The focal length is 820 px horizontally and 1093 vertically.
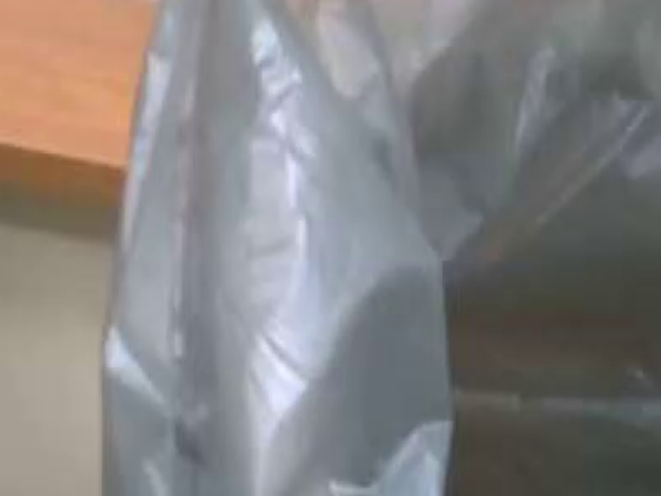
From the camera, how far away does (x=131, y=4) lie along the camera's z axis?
603mm

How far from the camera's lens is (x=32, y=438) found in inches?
14.13

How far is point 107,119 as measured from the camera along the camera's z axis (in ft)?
1.213

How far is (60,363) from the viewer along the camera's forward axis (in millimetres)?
353

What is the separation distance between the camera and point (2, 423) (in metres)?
0.352

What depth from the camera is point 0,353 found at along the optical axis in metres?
0.342

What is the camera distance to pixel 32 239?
0.332 m
